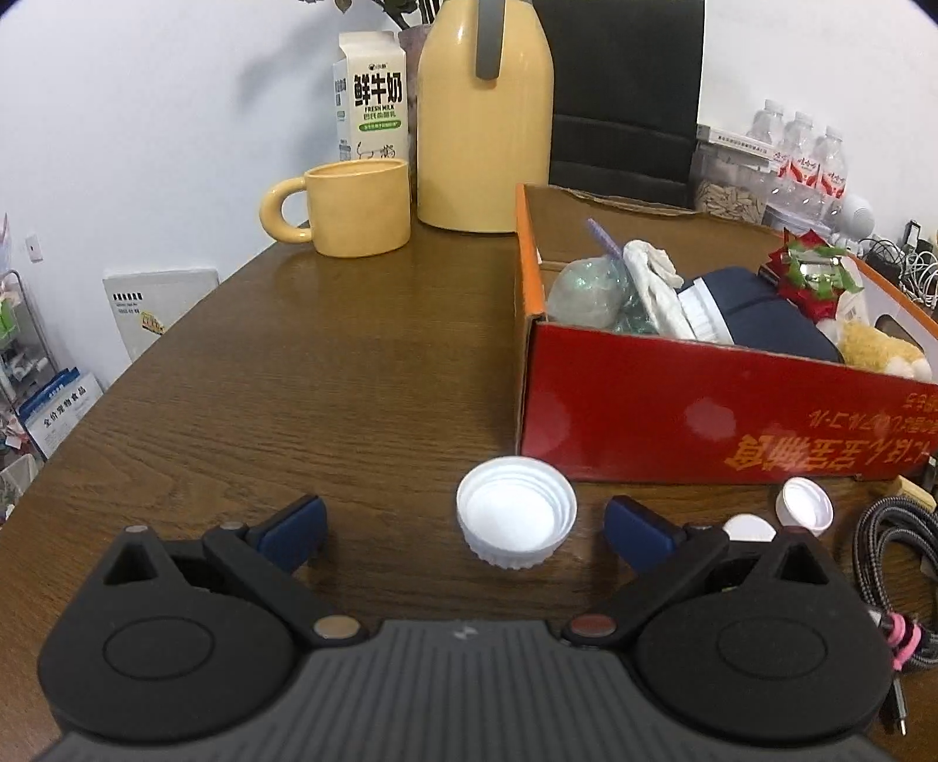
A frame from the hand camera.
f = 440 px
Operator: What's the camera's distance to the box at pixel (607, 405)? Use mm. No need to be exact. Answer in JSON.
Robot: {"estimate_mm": 144}
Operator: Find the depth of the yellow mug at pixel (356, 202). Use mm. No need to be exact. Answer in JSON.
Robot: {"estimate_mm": 340}
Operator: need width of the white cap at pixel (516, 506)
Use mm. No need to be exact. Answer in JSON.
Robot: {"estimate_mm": 41}
